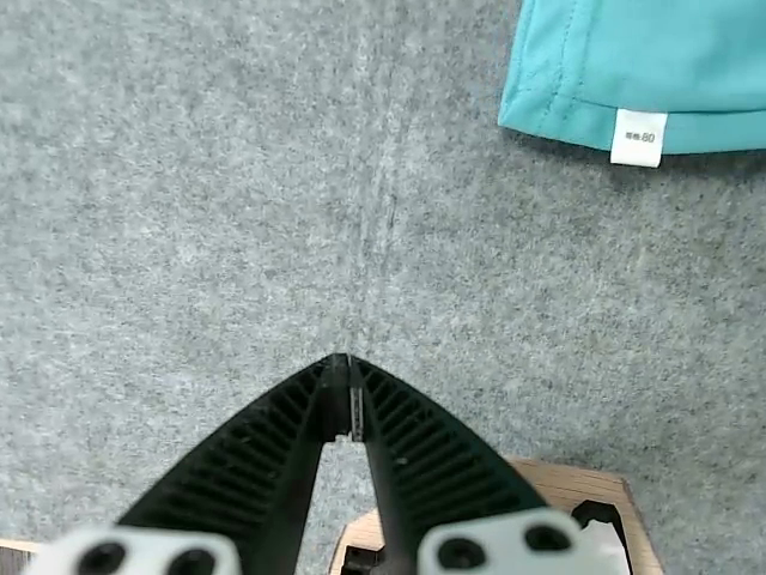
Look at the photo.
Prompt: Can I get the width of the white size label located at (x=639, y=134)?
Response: 1.5 centimeters

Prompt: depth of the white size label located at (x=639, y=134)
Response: 17.3 centimeters

